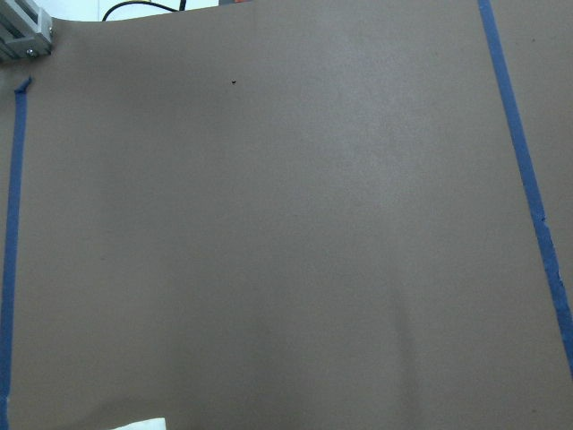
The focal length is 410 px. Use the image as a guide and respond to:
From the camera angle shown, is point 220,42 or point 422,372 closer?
point 422,372

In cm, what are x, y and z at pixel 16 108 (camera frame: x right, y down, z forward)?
(-23.3, -9.0, 35.5)

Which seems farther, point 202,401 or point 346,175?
point 346,175

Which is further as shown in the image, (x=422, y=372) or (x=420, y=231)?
(x=420, y=231)

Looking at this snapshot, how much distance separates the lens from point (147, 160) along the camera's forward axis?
13.17 inches

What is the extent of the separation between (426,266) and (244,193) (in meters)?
0.15

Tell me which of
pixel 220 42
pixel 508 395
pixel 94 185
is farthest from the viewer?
pixel 220 42

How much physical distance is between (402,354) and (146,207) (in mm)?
218

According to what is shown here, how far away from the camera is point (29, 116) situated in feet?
1.16

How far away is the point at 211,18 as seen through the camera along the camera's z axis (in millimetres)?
365

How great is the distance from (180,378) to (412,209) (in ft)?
0.68

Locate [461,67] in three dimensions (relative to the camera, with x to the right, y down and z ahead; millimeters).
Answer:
(141, -119, 336)

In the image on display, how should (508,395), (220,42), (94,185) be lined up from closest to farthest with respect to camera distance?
(508,395) < (94,185) < (220,42)

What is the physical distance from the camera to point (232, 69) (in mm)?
351

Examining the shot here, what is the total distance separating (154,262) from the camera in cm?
31.3

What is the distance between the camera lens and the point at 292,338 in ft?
0.95

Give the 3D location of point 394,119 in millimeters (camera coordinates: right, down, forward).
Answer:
(85, -75, 328)

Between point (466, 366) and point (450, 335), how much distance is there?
0.87 inches

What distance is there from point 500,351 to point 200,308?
0.21 metres

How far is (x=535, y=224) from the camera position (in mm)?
299

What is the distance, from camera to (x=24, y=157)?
34.3cm

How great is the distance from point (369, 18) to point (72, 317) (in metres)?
0.34

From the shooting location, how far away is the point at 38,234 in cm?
32.5
